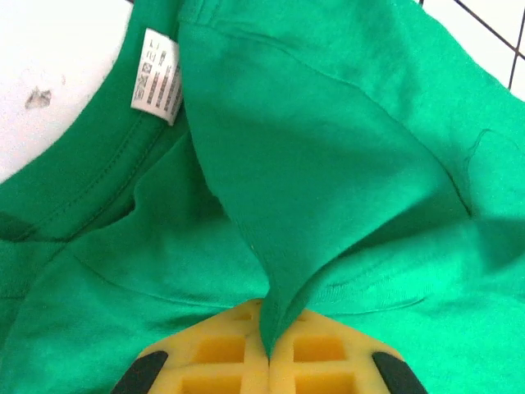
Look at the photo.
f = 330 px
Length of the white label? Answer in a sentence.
Taking its longest dimension, the white label measures about 3.2 cm.

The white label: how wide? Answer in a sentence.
The white label is roughly 1.6 cm across.

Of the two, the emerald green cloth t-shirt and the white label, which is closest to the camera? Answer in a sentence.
In this photo, of the emerald green cloth t-shirt and the white label, the one closer to the camera is the white label.

